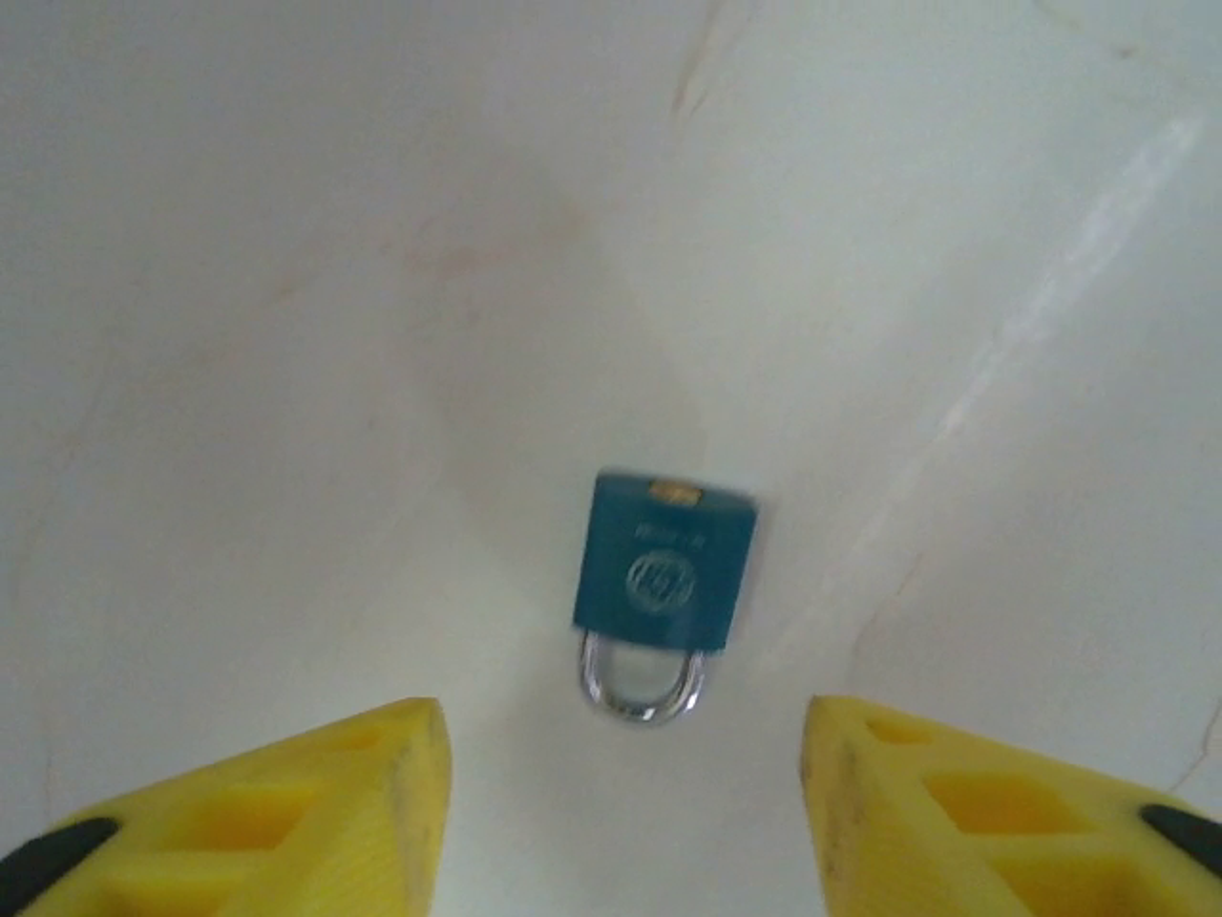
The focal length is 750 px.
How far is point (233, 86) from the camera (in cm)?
10.3
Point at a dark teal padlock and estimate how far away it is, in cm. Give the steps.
Position in the image: (669, 543)
Edges: (580, 588), (732, 613)
Apparent span = sqrt((732 - 580)^2 + (613 - 588)^2) = 154 px
Actual span: about 2.4 cm
Distance = focal length * actual span / apparent span = 750 * 2.4 / 154 = 11.7 cm
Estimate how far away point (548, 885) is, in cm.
14.6
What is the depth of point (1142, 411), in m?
0.114
